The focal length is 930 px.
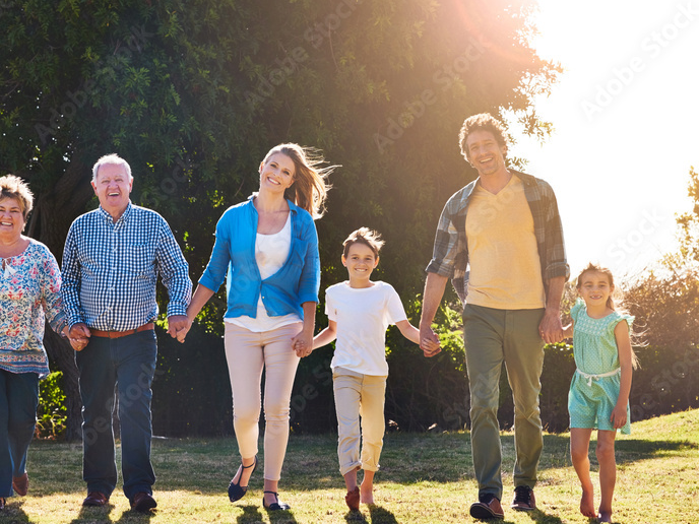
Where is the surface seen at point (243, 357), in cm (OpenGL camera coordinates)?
(-68, -62, -597)

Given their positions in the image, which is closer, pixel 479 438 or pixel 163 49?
pixel 479 438

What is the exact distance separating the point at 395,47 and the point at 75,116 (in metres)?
4.25

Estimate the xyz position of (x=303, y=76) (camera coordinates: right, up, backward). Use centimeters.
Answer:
(-61, 245, -1228)

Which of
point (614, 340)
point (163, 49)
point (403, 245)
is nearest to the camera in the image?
point (614, 340)

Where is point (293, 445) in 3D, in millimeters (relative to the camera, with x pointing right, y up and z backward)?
(-725, -2359, -11944)

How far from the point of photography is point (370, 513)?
589 centimetres

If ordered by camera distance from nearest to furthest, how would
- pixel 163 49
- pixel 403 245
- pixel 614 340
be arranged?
1. pixel 614 340
2. pixel 163 49
3. pixel 403 245

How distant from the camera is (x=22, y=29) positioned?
11.0 meters

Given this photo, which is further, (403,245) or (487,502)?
(403,245)

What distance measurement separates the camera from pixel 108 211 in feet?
20.1

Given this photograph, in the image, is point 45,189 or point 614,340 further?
point 45,189

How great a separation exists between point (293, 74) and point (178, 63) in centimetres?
177

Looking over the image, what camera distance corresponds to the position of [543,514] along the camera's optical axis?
5.70 metres

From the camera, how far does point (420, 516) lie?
225 inches

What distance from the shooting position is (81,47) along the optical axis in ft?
36.2

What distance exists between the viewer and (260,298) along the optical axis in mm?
5953

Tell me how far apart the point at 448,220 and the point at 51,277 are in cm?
268

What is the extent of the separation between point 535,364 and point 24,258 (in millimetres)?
3406

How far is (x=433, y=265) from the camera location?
245 inches

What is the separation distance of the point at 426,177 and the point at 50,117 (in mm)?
5202

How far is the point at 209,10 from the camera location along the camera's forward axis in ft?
36.8

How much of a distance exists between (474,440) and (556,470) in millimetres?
2979
